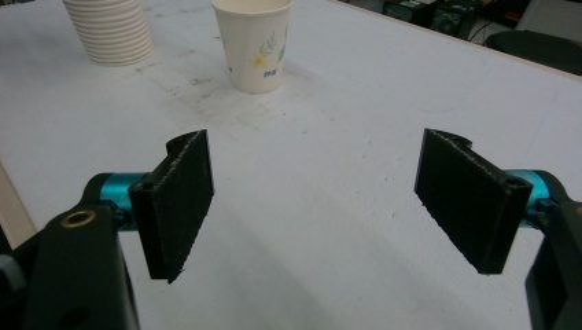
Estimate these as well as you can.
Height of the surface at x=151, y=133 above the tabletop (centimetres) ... 0.0
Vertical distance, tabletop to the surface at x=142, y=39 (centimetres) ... 2.1
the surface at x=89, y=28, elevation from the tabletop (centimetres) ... 4.0
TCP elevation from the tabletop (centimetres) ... 8.1
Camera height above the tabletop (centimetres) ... 16.4
